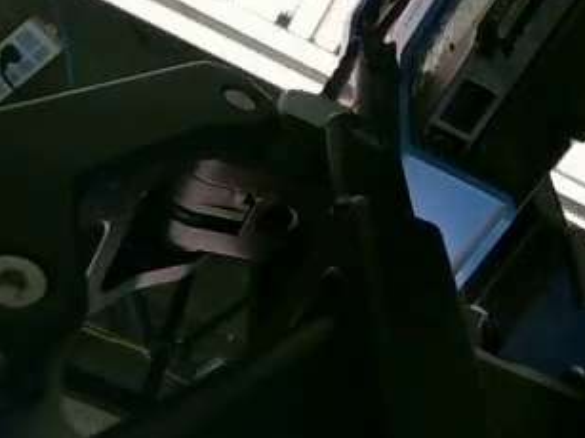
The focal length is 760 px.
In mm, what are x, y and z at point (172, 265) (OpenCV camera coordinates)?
(-16, 6, 107)

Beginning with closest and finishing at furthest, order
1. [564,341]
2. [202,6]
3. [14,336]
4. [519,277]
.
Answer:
[14,336], [564,341], [519,277], [202,6]

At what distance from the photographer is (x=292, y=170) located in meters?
0.108

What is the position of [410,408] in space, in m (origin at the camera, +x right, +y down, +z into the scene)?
(0.011, 0.017, 0.069)

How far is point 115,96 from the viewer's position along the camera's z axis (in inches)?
3.85

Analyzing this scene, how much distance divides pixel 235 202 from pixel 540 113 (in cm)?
4.7

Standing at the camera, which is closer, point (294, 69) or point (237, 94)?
point (237, 94)

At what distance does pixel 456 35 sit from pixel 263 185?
41 mm

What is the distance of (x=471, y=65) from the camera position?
0.357 feet

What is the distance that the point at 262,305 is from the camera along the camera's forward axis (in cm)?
10.7

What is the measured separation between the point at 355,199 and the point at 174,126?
24mm

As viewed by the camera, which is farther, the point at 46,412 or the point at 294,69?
the point at 294,69

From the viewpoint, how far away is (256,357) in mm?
80

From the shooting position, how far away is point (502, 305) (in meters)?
0.127

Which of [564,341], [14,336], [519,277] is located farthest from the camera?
[519,277]

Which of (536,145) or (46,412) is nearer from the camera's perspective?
(46,412)

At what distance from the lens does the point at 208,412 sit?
2.81 inches

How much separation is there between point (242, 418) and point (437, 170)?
0.055m

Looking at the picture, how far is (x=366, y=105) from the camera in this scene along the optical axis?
0.123 metres

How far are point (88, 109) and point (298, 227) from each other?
3.3cm

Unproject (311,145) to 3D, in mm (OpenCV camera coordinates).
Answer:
(3, -11, 114)

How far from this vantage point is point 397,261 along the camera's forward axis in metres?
0.087
